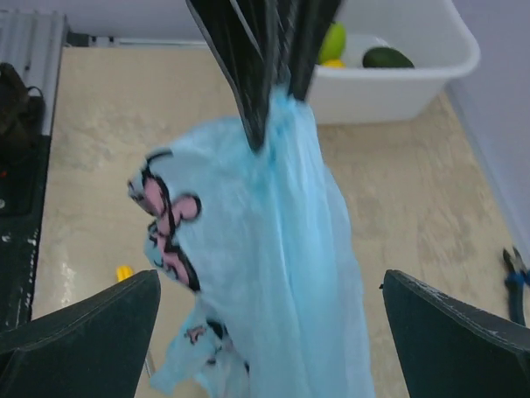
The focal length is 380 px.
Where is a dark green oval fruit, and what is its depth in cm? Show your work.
Position in the image: (384, 57)
Endpoints: (363, 57), (406, 57)
Size in pixels = 406 − 363 = 43 px
Real size ≈ 7.8 cm
Depth = focal length × real size / size in pixels = 380 × 7.8 / 43 = 68.9 cm
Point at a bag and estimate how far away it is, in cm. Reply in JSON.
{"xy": [237, 190], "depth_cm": 16.0}
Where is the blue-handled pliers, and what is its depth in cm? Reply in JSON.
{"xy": [520, 275], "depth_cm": 56.4}
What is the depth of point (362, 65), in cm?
70.4
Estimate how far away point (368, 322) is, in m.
0.512
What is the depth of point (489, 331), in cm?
8.3
